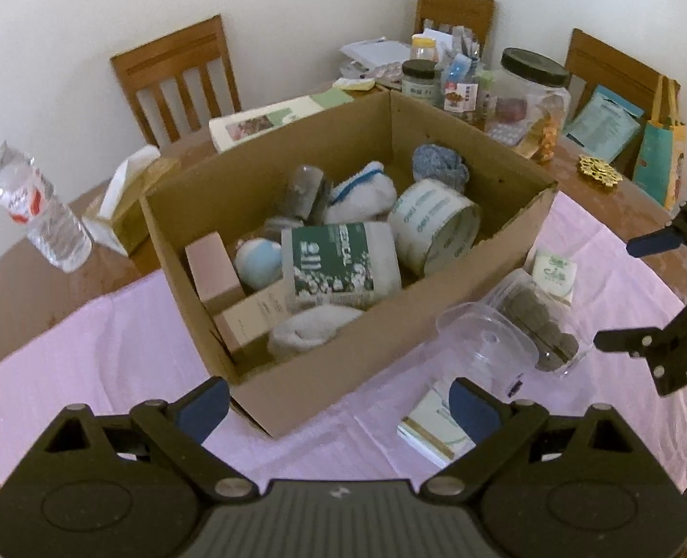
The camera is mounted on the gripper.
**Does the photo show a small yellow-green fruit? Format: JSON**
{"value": false}

**Could you figure out which of the pink cloth at 100,339 and point 220,364 is farther away? Format: JSON**
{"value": "pink cloth at 100,339"}

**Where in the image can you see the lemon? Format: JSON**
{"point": null}

